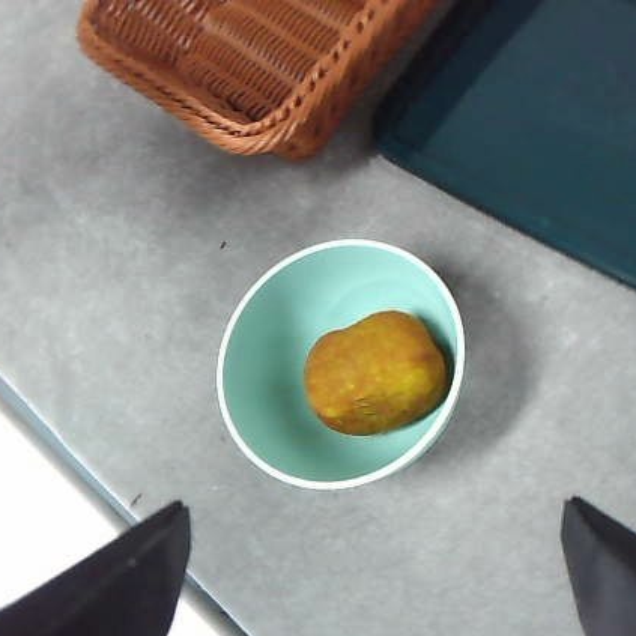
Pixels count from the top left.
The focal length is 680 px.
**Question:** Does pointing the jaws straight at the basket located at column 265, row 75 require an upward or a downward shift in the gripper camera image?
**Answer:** up

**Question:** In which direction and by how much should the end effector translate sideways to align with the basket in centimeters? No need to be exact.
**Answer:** 7 to the left

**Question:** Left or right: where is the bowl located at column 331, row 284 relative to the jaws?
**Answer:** left

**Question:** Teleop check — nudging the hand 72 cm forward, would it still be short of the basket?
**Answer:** No.

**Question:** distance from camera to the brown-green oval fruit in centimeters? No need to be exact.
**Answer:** 30

